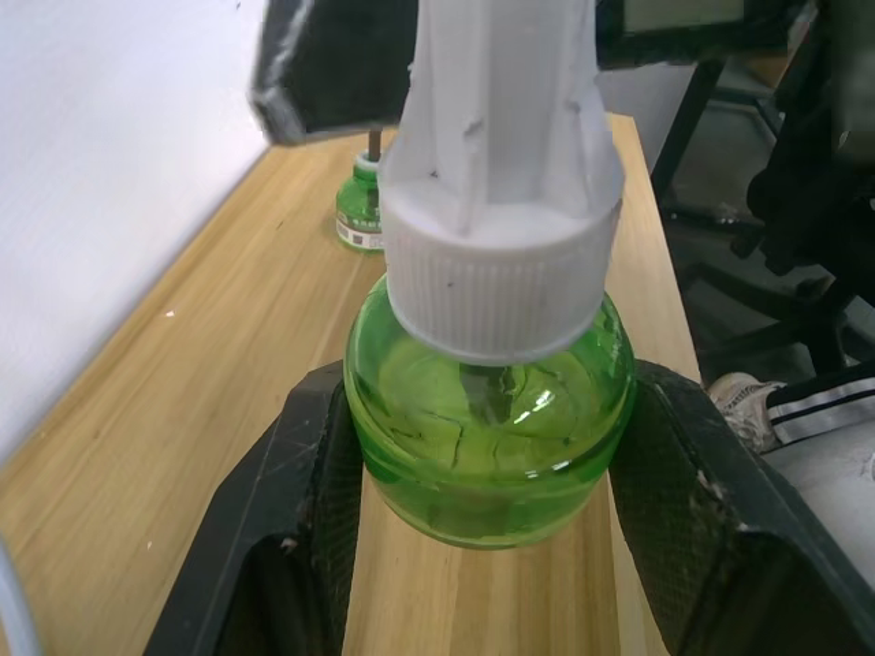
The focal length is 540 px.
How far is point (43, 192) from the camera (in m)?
0.198
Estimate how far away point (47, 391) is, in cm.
21.0
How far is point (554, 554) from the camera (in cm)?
19.3
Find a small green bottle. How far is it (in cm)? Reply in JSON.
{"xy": [484, 424], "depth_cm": 6.9}
